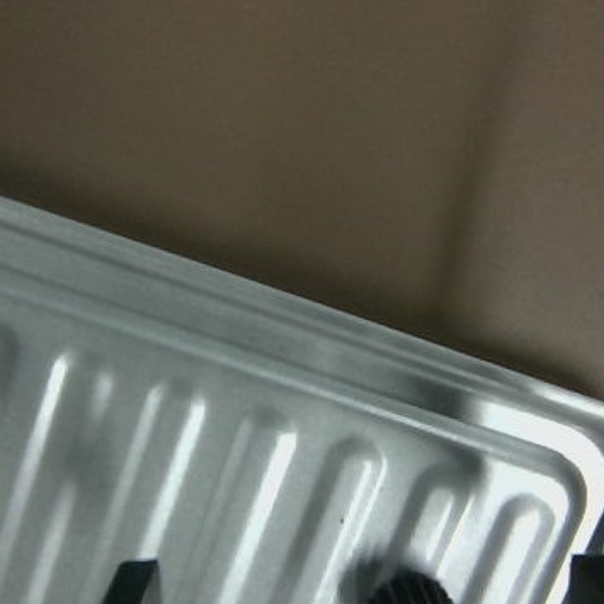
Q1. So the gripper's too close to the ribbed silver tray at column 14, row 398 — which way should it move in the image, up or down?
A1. down

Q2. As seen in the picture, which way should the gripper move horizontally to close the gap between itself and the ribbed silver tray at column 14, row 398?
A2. left

